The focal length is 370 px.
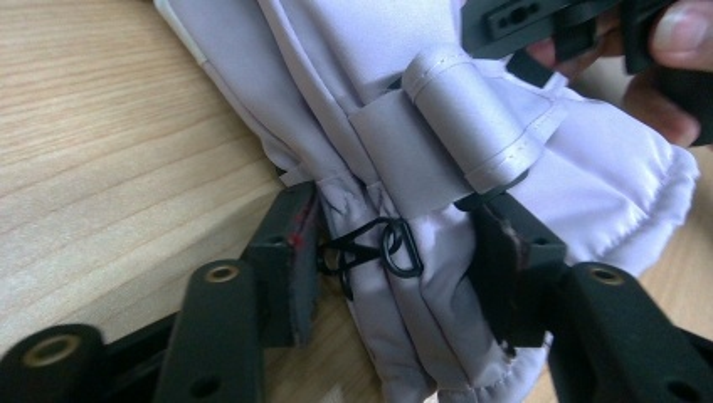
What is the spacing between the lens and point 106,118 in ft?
0.32

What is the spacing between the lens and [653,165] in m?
0.10

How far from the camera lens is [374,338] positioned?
0.314 feet

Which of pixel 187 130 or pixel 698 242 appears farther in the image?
pixel 698 242

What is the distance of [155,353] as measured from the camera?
63mm

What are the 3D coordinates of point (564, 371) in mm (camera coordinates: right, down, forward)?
(38, 31, 67)

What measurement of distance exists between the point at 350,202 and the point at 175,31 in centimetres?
7.9

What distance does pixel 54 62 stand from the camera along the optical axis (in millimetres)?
99

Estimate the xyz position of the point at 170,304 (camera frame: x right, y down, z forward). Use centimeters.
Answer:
(-4.5, 2.5, 8.7)

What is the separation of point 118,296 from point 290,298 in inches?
1.72

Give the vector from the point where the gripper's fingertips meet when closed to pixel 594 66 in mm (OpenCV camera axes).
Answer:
(144, -95, 120)

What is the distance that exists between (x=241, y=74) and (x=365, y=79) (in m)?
0.03

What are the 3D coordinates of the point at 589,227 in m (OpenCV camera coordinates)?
(0.057, 0.006, 0.089)

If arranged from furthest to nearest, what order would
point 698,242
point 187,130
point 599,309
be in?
point 698,242 > point 187,130 > point 599,309

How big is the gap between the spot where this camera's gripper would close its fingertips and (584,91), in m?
0.17

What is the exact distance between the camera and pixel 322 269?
0.09 m

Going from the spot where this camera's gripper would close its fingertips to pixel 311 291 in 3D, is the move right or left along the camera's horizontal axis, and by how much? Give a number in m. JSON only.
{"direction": "left", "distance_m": 0.020}

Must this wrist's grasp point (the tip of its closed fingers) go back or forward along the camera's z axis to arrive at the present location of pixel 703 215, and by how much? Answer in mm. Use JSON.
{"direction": "forward", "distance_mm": 110}

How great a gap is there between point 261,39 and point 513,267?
81mm

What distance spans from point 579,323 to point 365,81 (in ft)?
0.23

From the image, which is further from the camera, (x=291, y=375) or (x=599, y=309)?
(x=291, y=375)

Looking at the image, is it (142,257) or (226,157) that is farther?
(226,157)

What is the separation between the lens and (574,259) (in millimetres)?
87

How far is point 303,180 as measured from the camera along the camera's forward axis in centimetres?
9.7

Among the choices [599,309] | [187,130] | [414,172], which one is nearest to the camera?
[599,309]

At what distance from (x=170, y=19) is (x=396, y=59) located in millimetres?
71

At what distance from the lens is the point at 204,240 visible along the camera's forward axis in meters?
0.10
